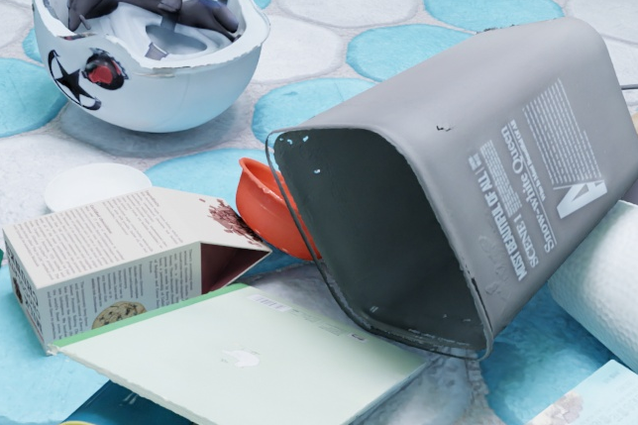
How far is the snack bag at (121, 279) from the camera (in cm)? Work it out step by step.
Edge pixels: (15, 296), (237, 213)
True size ≈ 20.4 cm
Size in pixels = √((237 − 15)² + (296 − 213)²) = 237 px
Focal length ≈ 910 px
Distance from the camera = focal length × true size / size in pixels = 910 × 20.4 / 237 = 78.3 cm
